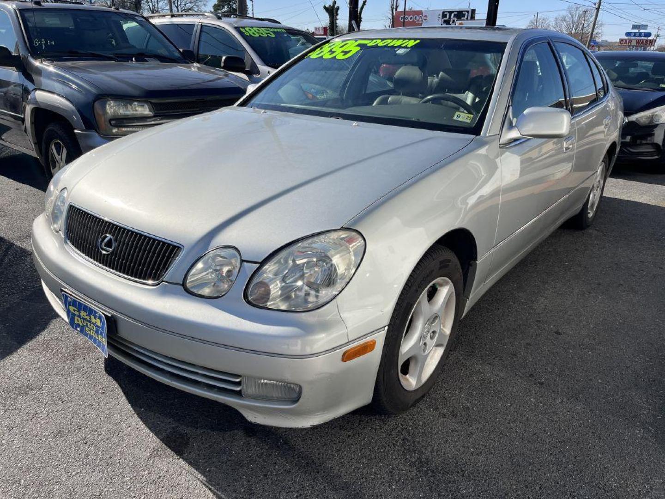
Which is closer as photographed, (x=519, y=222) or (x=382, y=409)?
(x=382, y=409)

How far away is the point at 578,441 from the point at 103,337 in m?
1.89

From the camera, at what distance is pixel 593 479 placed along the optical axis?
193 cm

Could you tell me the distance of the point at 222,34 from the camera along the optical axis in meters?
7.22

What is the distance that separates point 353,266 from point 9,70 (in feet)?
15.0

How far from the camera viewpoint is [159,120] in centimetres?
439

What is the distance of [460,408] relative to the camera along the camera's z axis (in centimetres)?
230

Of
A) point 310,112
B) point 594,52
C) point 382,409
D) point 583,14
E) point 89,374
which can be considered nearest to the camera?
point 382,409

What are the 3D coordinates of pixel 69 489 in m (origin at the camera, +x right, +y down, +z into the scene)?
(-0.91, 0.83, 1.84)

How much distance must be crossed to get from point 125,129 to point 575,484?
12.6 ft

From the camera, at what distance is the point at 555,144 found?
3.05 m

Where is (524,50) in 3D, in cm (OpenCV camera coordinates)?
(106, -110, 293)

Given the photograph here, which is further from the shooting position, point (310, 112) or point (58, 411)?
point (310, 112)

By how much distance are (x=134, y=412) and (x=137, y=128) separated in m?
2.74

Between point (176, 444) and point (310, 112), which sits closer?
point (176, 444)

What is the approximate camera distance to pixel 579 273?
3.73m

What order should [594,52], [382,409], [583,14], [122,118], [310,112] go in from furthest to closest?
1. [583,14]
2. [594,52]
3. [122,118]
4. [310,112]
5. [382,409]

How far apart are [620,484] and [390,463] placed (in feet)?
2.72

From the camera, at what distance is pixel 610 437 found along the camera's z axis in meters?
2.14

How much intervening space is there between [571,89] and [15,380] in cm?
360

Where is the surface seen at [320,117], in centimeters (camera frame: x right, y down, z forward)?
(-7, -72, 289)

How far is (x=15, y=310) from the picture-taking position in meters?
2.95

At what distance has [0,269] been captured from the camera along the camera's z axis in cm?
341
